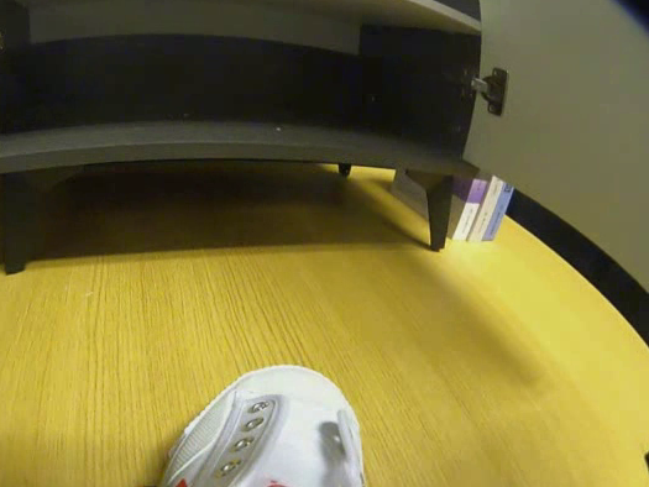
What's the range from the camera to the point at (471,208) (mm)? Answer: Roughly 512 mm from the viewpoint.
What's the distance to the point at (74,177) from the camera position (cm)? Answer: It's roughly 48.3 cm from the lens.
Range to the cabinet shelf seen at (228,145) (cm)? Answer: Maybe 29.8 cm.
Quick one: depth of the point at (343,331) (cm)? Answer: Somewhere near 31.6 cm.
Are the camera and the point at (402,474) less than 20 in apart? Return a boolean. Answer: True
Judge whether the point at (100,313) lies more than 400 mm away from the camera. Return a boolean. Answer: False
